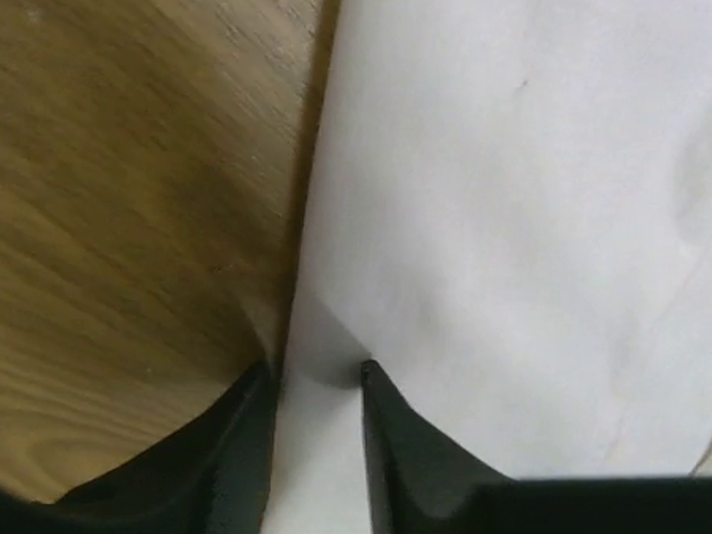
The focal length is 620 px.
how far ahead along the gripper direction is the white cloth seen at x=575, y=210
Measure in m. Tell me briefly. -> 0.031 m more.
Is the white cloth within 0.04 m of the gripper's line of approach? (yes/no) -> No
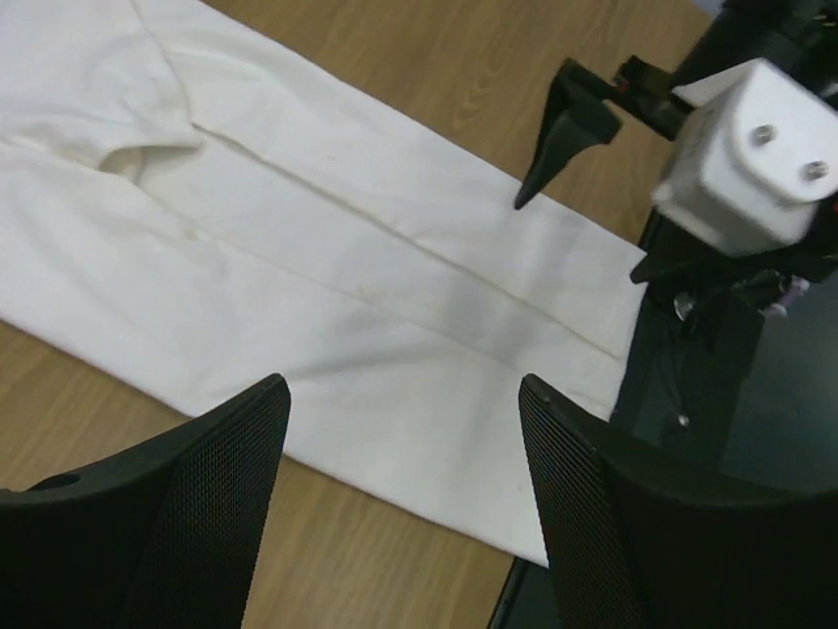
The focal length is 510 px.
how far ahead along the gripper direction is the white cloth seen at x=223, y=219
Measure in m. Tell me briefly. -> 0.196 m more.
